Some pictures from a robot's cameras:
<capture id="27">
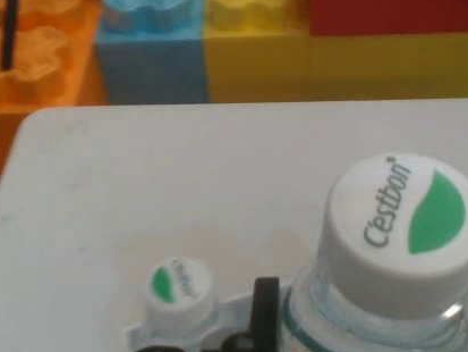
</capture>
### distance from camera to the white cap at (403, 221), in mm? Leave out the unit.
140

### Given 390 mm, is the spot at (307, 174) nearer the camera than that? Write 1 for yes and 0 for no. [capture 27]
0

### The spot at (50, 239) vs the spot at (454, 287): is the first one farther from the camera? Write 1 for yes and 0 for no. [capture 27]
1

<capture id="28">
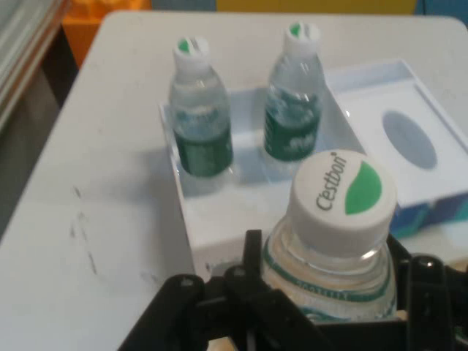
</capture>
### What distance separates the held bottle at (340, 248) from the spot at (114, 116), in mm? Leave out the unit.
498

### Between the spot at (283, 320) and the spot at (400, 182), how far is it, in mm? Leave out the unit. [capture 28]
350

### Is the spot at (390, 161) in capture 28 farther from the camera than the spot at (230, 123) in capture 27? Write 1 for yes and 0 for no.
0

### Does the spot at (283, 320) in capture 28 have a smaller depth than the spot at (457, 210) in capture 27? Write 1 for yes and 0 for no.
1

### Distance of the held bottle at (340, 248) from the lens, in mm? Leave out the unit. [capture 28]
141

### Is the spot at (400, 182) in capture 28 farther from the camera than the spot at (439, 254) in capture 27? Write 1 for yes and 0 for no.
1

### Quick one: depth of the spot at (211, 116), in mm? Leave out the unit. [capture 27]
672

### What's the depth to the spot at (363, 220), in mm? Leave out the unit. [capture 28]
136

